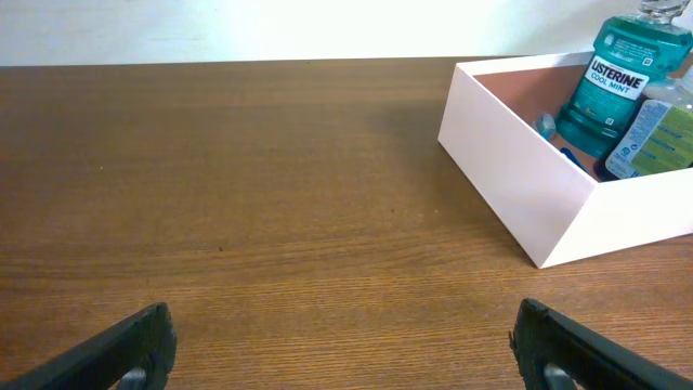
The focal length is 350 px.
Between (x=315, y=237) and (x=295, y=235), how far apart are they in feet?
0.06

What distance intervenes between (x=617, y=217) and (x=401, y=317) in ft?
0.58

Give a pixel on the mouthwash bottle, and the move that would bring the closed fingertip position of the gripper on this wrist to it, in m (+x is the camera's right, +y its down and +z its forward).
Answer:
(612, 88), offset (0.273, -0.144, 0.261)

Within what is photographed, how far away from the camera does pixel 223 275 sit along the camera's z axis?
276mm

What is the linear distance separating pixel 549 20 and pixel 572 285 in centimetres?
49.4

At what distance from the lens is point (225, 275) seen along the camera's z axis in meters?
0.28

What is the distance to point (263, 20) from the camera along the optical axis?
53.9 centimetres

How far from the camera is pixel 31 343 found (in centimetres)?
23.2

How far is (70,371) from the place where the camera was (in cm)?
6.1

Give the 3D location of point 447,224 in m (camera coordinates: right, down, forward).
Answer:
(0.092, 0.026, 0.321)

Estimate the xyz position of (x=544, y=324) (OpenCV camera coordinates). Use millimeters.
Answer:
(46, 30, 82)

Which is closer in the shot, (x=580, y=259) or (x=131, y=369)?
(x=131, y=369)

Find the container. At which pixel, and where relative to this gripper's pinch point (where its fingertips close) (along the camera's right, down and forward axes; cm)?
(509, 185), offset (14.2, -4.2, 20.8)

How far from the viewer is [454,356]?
23.4 centimetres

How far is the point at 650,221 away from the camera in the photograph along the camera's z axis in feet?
0.91

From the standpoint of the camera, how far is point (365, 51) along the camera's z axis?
1.931 ft

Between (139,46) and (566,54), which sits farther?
(139,46)

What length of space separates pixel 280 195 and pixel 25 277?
0.21 metres

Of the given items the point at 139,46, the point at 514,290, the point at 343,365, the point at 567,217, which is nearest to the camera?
the point at 343,365
